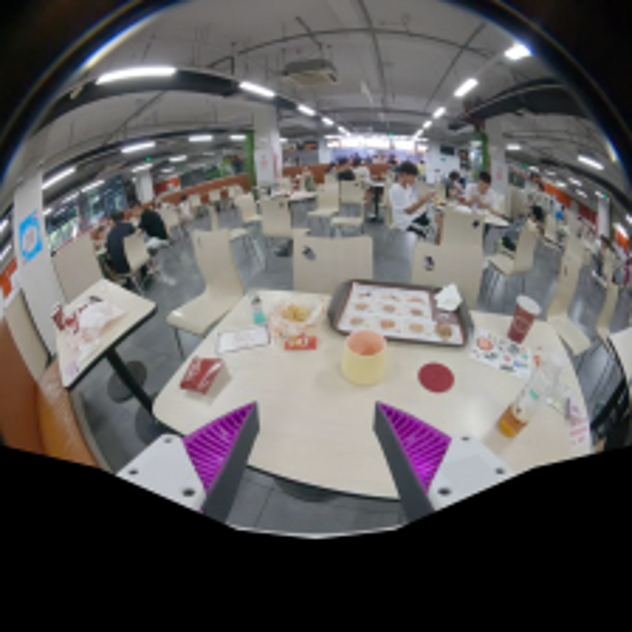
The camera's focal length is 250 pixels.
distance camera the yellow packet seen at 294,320 27.2 in
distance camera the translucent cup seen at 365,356 18.6 in
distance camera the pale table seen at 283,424 17.9 in
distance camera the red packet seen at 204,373 20.8 in
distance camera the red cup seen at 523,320 20.4 in
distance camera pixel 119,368 37.4 in
